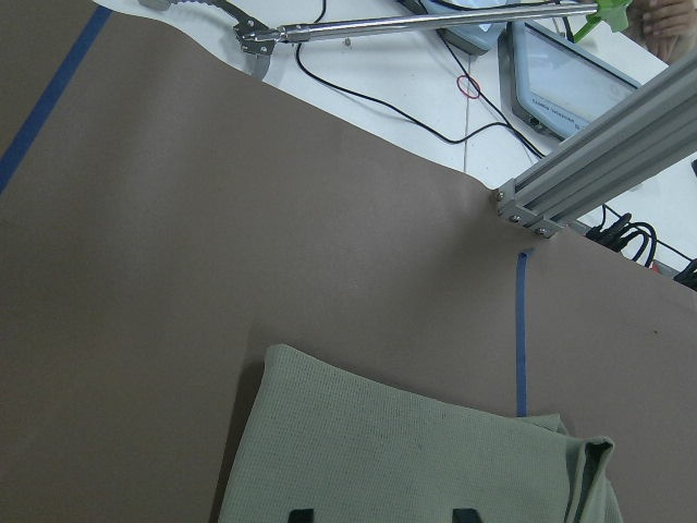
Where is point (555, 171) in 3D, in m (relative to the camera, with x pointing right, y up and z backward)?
(0.173, 0.078, -0.423)

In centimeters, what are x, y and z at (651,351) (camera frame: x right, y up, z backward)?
(30.6, -8.8, -51.1)

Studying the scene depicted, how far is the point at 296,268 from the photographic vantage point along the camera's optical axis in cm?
36.2

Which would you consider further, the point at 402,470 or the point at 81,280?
the point at 402,470

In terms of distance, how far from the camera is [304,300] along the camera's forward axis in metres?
0.355

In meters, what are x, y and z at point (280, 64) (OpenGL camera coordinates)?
(-0.078, 0.228, -0.578)

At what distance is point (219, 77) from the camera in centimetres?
39.7

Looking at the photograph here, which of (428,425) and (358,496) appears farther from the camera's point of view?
(428,425)

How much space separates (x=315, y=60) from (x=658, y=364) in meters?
0.502

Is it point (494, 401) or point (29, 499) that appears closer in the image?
point (29, 499)

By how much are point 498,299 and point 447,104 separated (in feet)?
1.166

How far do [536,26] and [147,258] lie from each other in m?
0.777

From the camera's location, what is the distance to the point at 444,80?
71.2 cm

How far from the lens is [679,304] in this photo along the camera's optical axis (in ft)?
1.857

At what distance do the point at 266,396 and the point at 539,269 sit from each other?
29.4 centimetres

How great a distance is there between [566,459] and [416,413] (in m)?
0.143

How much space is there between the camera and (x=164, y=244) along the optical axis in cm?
32.5

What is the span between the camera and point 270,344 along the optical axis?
33.1 cm

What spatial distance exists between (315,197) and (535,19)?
0.614 meters

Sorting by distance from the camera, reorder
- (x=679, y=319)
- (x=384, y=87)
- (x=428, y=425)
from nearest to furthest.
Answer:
(x=428, y=425) < (x=679, y=319) < (x=384, y=87)

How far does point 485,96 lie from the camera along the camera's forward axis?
0.740 m

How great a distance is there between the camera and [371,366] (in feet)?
1.177

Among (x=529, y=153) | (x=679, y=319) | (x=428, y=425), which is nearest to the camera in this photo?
(x=428, y=425)
